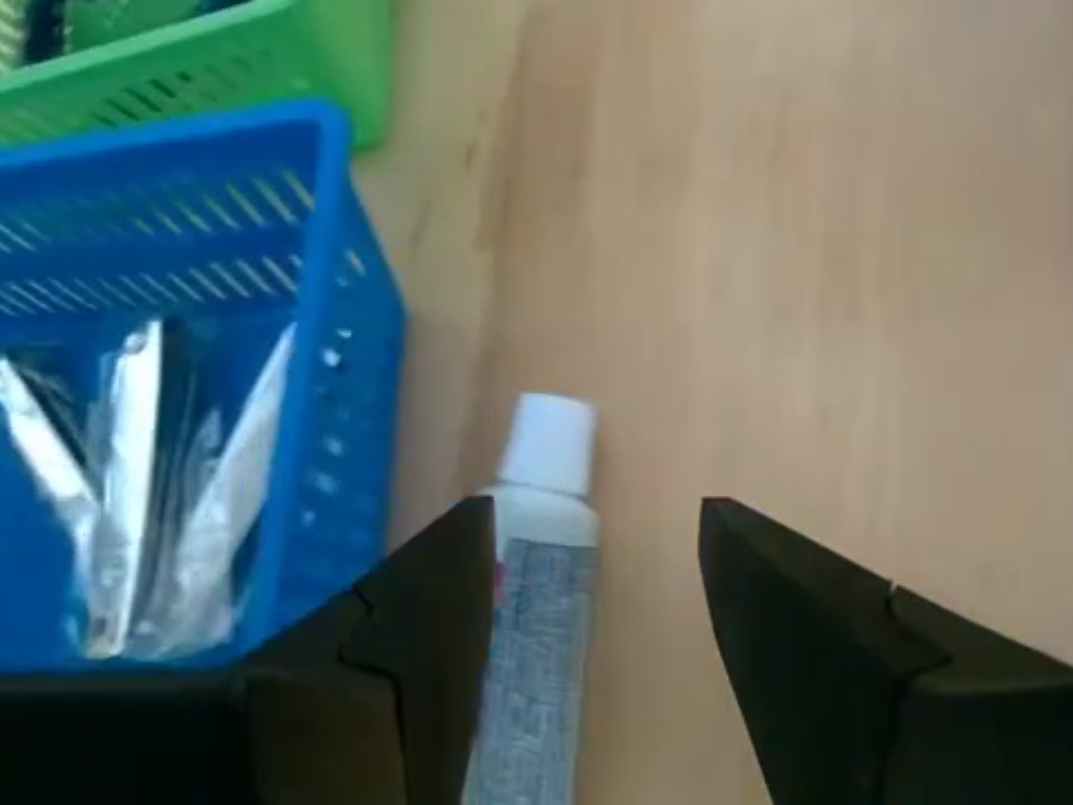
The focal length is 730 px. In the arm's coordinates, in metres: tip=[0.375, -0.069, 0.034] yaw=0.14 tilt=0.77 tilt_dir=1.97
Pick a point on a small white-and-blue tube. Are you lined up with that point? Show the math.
Small white-and-blue tube: pixel (542, 586)
Spot straight below the gripper: (635, 576)
Offset right in the image ≈ -0.016 m
Offset up in the image ≈ -0.004 m
Image right, in the arm's axes = (cos(yaw), sin(yaw)) = (cos(0.14), sin(0.14)) = (0.990, 0.140)
Image up, in the arm's axes = (-sin(yaw), cos(yaw)) = (-0.140, 0.990)
Move = offset right × image right + offset up × image up = -0.016 × (0.990, 0.140) + (-0.004) × (-0.140, 0.990) = (-0.015, -0.006) m
New position = tip + move = (0.375, -0.069) + (-0.015, -0.006) = (0.360, -0.075) m
Length of the move = √((-0.015)² + (-0.006)²) = 0.016 m
Lined up (within 0.02 m)? 0.016 < 0.02, so yes
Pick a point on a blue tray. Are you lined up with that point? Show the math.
Blue tray: pixel (81, 403)
Spot straight below the gripper: (635, 576)
Offset right in the image ≈ -0.141 m
Offset up in the image ≈ 0.049 m
Image right, in the arm's axes = (cos(yaw), sin(yaw)) = (cos(0.14), sin(0.14)) = (0.990, 0.140)
Image up, in the arm's axes = (-sin(yaw), cos(yaw)) = (-0.140, 0.990)
Move = offset right × image right + offset up × image up = -0.141 × (0.990, 0.140) + 0.049 × (-0.140, 0.990) = (-0.146, 0.029) m
New position = tip + move = (0.375, -0.069) + (-0.146, 0.029) = (0.229, -0.040) m
Length of the move = √((-0.146)² + 0.029²) = 0.149 m
Lined up (within 0.02 m)? 0.149 ≥ 0.02, so no
